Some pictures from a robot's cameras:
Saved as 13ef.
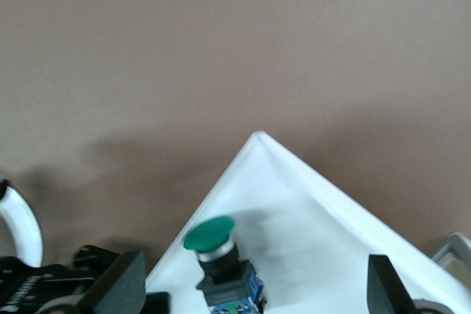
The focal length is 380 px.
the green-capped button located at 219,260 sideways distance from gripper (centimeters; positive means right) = -3.2
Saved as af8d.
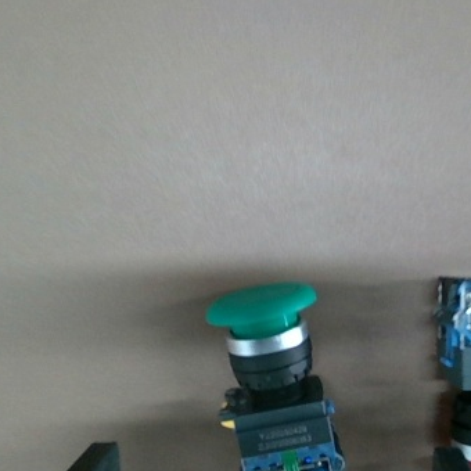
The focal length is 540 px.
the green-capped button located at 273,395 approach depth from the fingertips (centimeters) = 2.8
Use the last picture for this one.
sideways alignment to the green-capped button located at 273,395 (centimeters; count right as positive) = -0.4
